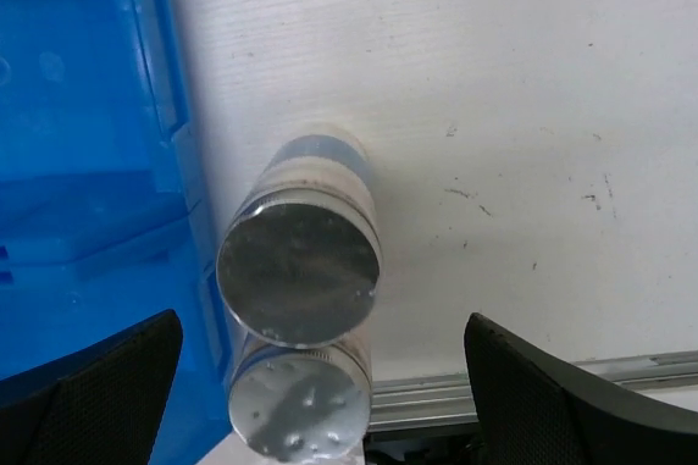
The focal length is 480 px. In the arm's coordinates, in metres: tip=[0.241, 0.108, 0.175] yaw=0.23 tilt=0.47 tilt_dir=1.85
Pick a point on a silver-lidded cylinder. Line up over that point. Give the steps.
Silver-lidded cylinder: pixel (299, 260)
Where the gripper would land: (325, 300)
Offset right in the picture ≈ -0.009 m
Offset up in the picture ≈ 0.014 m
Picture right, in the arm's axes = (cos(yaw), sin(yaw)) = (cos(0.23), sin(0.23)) = (0.974, 0.228)
Picture up, in the arm's axes = (-sin(yaw), cos(yaw)) = (-0.228, 0.974)
Move = offset right · picture right + offset up · picture up = -0.009 · (0.974, 0.228) + 0.014 · (-0.228, 0.974) = (-0.012, 0.012) m
Target = tip + move = (0.241, 0.108) + (-0.012, 0.012) = (0.229, 0.120) m
Length of the move = √((-0.012)² + 0.012²) = 0.017 m
Lined up before the move (within 0.02 m)? 0.017 < 0.02, so yes
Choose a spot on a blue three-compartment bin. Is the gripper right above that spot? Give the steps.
Blue three-compartment bin: pixel (82, 236)
Where the gripper would land: (325, 300)
Offset right in the picture ≈ -0.109 m
Offset up in the picture ≈ 0.005 m
Picture right, in the arm's axes = (cos(yaw), sin(yaw)) = (cos(0.23), sin(0.23)) = (0.974, 0.228)
Picture up, in the arm's axes = (-sin(yaw), cos(yaw)) = (-0.228, 0.974)
Move = offset right · picture right + offset up · picture up = -0.109 · (0.974, 0.228) + 0.005 · (-0.228, 0.974) = (-0.107, -0.020) m
Target = tip + move = (0.241, 0.108) + (-0.107, -0.020) = (0.134, 0.088) m
Length of the move = √((-0.107)² + (-0.020)²) = 0.109 m
Lined up (within 0.02 m)? 0.109 ≥ 0.02, so no
